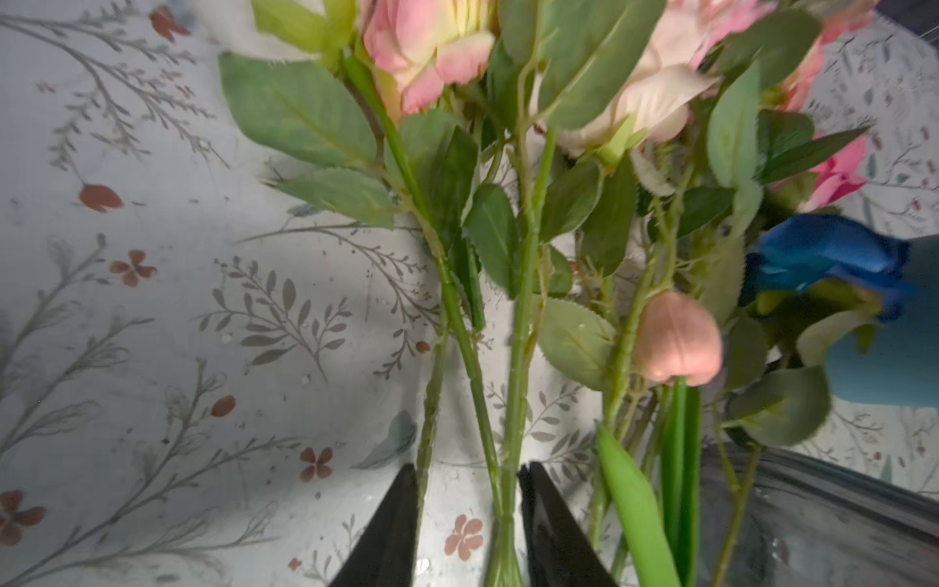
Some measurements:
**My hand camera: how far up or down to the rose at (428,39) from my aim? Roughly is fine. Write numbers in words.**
up: one hundred eleven millimetres

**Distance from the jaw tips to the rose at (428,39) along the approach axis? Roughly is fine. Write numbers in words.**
eighty-four millimetres

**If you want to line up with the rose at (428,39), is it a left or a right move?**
left

